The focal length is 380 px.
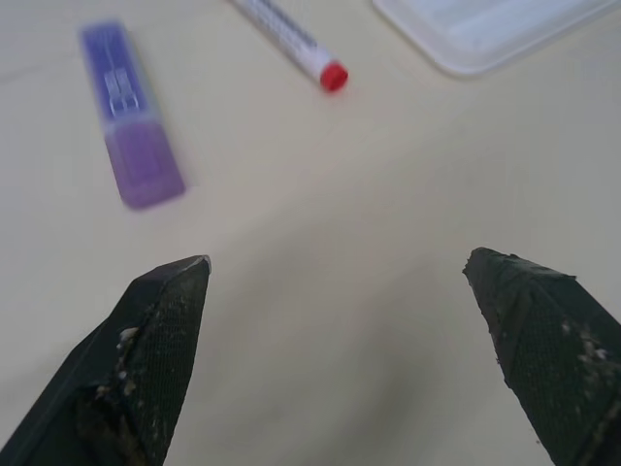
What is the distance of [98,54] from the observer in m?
0.20

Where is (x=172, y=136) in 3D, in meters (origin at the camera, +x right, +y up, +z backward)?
(-0.069, 0.051, -0.192)

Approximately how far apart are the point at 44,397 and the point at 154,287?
2.4 centimetres

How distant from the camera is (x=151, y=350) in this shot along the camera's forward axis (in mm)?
66

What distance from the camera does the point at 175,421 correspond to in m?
0.07

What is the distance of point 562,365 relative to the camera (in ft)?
0.22

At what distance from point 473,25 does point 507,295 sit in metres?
0.20

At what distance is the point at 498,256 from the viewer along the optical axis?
3.61 inches

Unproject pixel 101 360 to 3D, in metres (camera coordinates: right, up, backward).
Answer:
(-0.032, -0.019, -0.059)

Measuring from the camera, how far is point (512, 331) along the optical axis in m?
0.08

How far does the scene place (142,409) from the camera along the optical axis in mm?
62

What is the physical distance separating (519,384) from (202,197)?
14.4cm

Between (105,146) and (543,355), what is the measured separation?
7.85 inches

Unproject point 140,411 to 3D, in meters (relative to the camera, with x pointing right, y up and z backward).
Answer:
(-0.027, -0.028, -0.061)

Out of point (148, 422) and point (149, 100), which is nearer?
point (148, 422)

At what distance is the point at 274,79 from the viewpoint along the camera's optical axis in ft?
0.69

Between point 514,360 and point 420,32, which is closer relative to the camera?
point 514,360

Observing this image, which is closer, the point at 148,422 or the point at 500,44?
the point at 148,422

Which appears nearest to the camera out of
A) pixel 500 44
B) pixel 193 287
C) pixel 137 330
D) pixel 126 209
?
pixel 137 330

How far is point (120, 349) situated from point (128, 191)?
12.2cm

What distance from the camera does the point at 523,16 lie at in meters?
0.22

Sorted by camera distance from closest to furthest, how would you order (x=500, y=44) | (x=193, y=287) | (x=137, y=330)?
(x=137, y=330) → (x=193, y=287) → (x=500, y=44)
